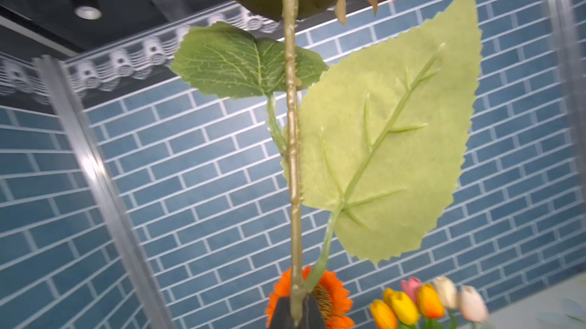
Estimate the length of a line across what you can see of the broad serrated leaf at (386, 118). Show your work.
True size ≈ 6.1 cm
Opposite edges: (301, 105), (467, 131)
Size in pixels = √((467 - 301)² + (131 - 105)²) = 168 px
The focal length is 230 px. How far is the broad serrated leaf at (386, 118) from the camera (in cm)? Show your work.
Distance = focal length × true size / size in pixels = 230 × 6.1 / 168 = 8.4 cm
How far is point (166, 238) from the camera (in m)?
0.586
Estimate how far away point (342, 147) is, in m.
0.087
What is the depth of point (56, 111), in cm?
50.7
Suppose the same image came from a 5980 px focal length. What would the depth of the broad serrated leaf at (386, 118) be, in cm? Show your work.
Distance = focal length × true size / size in pixels = 5980 × 6.1 / 168 = 217.1 cm
